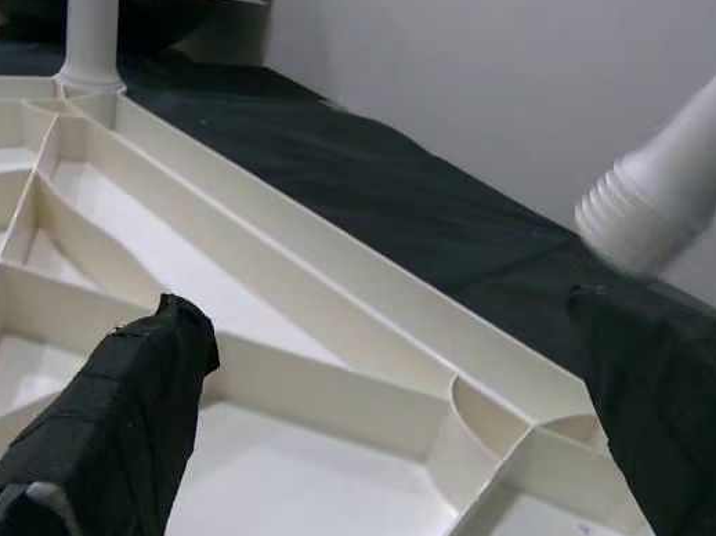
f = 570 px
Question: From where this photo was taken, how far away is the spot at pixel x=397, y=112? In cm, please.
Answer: Approximately 79.2 centimetres.

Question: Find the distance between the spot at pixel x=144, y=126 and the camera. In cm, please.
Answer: Approximately 42.8 centimetres.

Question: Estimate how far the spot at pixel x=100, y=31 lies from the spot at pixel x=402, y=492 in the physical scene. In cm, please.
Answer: Approximately 42.8 centimetres.

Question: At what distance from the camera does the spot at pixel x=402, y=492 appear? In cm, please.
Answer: Approximately 21.9 centimetres.

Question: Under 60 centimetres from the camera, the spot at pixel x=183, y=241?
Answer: Yes.

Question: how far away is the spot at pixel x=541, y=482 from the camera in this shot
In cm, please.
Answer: Approximately 22.5 centimetres.

